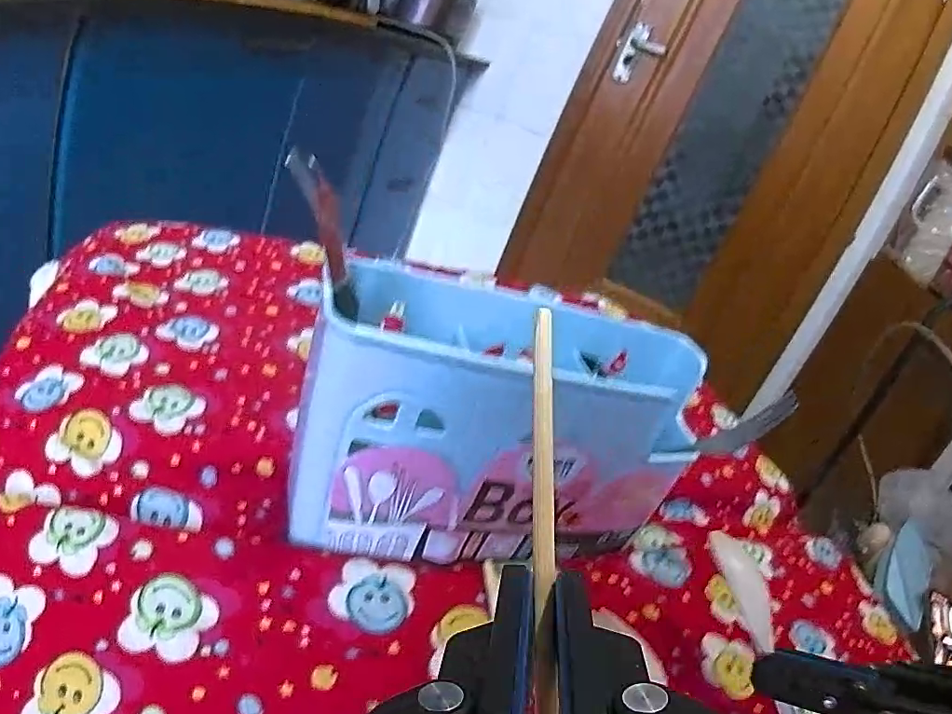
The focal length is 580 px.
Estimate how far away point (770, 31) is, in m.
1.17
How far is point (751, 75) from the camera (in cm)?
124.4
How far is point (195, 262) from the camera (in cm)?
36.7
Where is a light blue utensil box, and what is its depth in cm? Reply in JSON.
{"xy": [414, 424], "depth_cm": 20.7}
